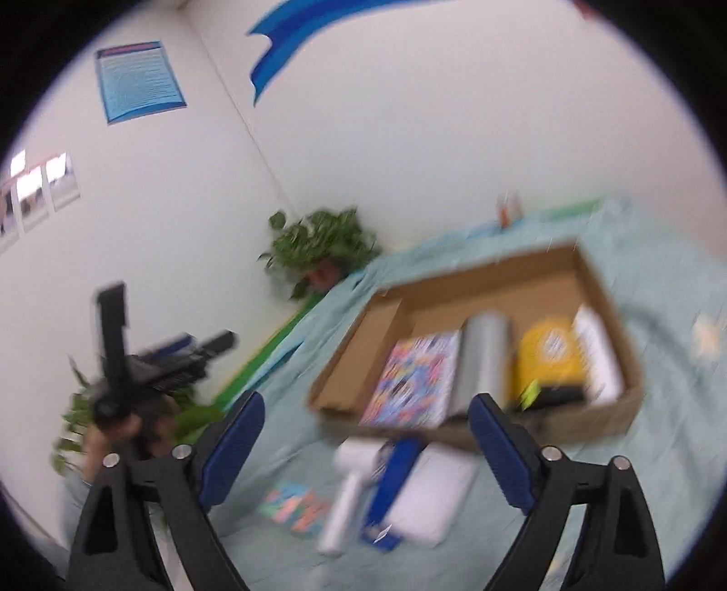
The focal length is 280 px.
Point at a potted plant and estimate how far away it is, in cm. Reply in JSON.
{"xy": [326, 245], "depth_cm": 101.9}
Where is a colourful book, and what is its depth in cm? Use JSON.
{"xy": [412, 393], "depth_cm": 36.9}
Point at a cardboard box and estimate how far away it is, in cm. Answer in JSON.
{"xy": [534, 286], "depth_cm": 46.9}
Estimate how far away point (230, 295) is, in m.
0.956
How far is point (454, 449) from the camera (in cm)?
27.9
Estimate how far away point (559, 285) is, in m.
0.424
